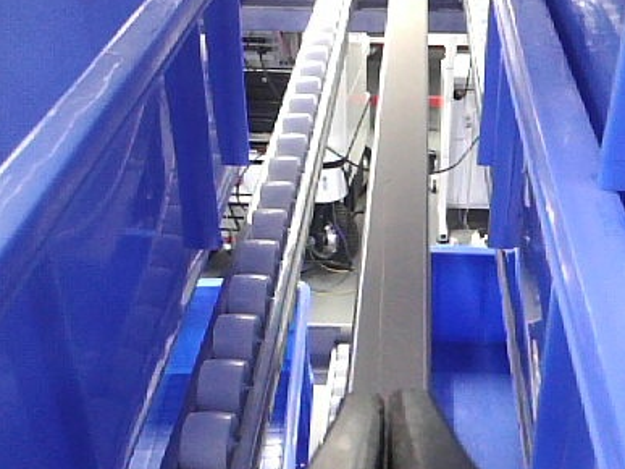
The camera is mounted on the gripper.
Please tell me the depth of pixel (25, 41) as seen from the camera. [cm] It's roughly 53.8 cm from the lens.
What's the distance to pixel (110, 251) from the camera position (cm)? It's roughly 31.8 cm from the lens.
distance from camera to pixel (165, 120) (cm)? Depth: 40.6 cm.
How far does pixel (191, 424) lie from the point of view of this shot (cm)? Around 40.7 cm.
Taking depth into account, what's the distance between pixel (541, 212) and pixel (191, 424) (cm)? 24.2 cm or so.
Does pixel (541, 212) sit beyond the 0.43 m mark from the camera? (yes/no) No.
